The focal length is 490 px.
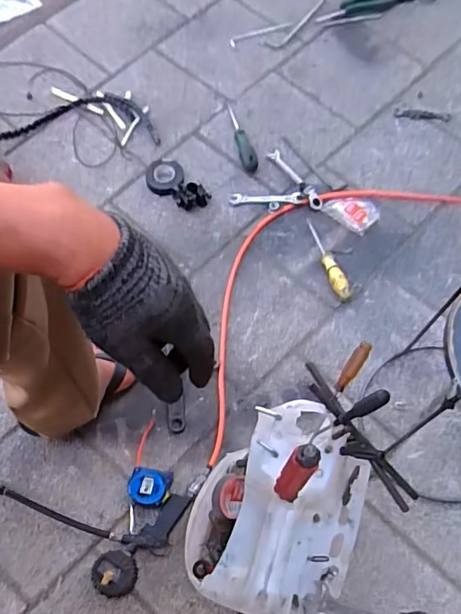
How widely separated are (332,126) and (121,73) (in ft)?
1.58

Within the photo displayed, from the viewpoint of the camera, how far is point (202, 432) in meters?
0.83

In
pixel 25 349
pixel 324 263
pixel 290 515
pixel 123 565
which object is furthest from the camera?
pixel 324 263

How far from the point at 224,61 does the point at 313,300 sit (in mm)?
644

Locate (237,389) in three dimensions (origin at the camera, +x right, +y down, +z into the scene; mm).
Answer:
(10, 161, 878)

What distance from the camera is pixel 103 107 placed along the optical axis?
120.2 cm

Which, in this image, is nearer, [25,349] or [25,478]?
[25,349]

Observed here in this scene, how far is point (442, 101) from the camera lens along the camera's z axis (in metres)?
1.29

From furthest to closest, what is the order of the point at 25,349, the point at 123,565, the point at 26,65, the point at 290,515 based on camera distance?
the point at 26,65 → the point at 123,565 → the point at 25,349 → the point at 290,515

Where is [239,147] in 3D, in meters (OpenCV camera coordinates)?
(0.013, -0.299, 1.174)

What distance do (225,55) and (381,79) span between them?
0.35m

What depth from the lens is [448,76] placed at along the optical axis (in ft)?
4.33

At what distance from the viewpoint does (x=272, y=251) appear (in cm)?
104.2

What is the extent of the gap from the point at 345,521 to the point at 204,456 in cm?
34.1

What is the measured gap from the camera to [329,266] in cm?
100.5

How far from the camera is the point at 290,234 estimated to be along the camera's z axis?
106.3cm

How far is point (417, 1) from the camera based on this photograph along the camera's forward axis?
4.727ft

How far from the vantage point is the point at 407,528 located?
758 mm

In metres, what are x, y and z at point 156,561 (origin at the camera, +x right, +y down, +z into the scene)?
(-0.118, 0.410, 0.702)

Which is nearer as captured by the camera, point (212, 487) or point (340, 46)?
point (212, 487)

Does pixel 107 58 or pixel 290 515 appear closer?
pixel 290 515

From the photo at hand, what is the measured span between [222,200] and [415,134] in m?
0.45

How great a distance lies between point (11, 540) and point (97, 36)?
45.40 inches
